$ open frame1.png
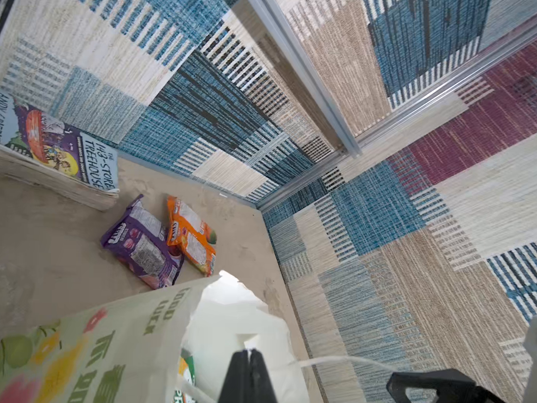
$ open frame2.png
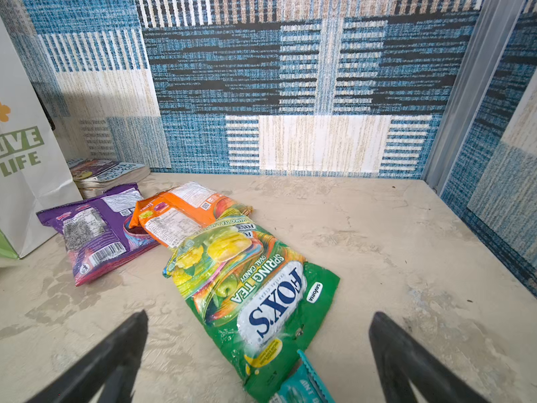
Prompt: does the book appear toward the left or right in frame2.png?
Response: Left

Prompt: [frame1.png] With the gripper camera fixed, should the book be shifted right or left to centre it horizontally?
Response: Right

